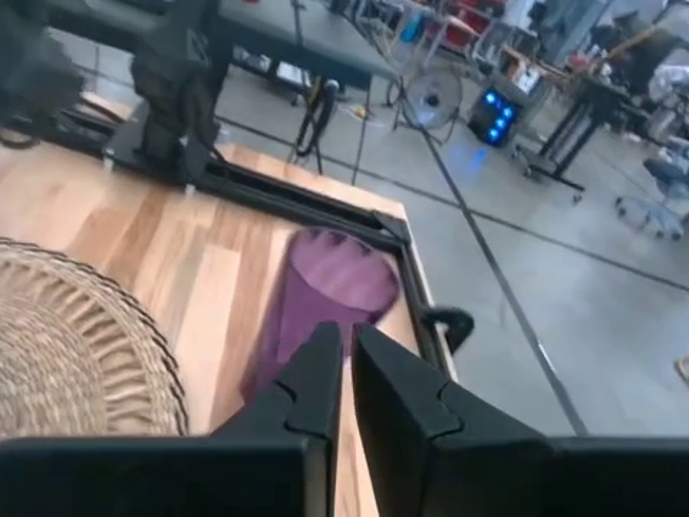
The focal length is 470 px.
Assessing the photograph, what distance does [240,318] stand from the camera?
47.3cm

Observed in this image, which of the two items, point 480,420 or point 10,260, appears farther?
point 10,260

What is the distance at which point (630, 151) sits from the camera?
5.525m

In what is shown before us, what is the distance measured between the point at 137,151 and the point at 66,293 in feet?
0.856

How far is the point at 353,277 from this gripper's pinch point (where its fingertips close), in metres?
0.257

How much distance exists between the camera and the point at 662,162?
4580 mm

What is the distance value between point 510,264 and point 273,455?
300.9 cm

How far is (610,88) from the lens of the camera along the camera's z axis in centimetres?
400.3

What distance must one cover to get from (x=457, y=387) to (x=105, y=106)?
0.737 m

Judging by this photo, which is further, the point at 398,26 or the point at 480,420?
the point at 398,26

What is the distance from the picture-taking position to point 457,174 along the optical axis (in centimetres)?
373.9

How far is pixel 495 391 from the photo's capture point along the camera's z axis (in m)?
1.912

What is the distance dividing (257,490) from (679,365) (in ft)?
10.890

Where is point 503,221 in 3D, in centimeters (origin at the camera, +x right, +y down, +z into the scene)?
(110.1, -25.7, 336.4)

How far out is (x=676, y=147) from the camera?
505.5 cm

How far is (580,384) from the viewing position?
219.8 centimetres

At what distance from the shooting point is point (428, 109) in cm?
419.3

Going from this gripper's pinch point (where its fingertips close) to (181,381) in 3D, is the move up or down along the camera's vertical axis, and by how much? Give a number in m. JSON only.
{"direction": "down", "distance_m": 0.086}

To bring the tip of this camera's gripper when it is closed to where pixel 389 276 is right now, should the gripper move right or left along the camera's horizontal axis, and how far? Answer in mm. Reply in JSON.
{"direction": "right", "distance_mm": 32}

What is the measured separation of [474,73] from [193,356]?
5238 millimetres

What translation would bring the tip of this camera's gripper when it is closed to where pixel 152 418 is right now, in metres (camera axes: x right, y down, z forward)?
(-0.148, 0.104, 0.234)

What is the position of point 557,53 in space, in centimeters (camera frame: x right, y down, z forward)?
(210.4, -203.3, 479.7)

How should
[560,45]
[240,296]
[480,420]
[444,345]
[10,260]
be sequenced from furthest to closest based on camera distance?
[560,45]
[444,345]
[240,296]
[10,260]
[480,420]

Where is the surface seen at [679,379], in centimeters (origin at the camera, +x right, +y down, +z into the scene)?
(176.0, 64.1, 259.6)

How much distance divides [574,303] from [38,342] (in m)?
2.930

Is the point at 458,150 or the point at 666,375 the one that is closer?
the point at 666,375

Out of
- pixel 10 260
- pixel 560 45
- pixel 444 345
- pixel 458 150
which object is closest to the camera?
pixel 10 260
